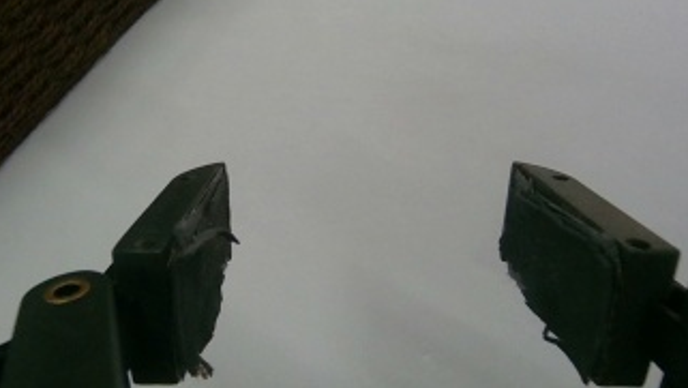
range to the spot at pixel (129, 80): 28.1 cm
the spot at pixel (275, 251) depth from viewpoint: 20.4 cm
Distance (the spot at pixel (275, 251), the spot at pixel (603, 140)): 14.2 cm
the spot at pixel (354, 213) camera range: 20.2 cm
nearest pick (the spot at pixel (247, 114), the spot at pixel (626, 140)): the spot at pixel (626, 140)
